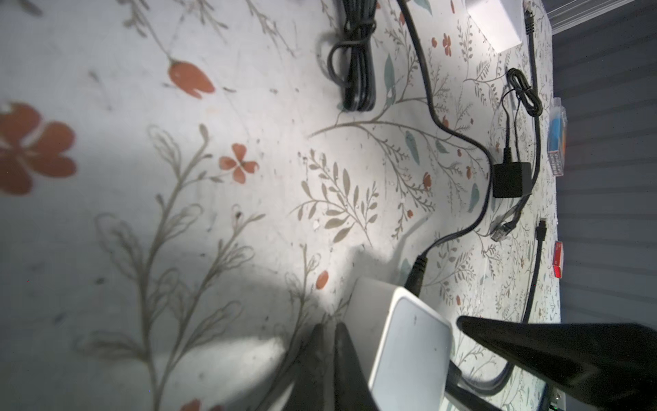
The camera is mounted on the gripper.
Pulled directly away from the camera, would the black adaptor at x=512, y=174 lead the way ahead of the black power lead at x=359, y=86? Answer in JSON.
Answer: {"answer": "yes"}
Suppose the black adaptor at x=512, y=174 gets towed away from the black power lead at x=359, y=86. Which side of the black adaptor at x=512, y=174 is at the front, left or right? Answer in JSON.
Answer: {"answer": "right"}
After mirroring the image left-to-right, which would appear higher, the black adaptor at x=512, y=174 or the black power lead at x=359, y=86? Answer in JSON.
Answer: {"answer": "the black power lead"}
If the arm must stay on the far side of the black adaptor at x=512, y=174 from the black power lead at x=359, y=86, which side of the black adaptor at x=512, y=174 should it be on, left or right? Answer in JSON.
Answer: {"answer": "right"}
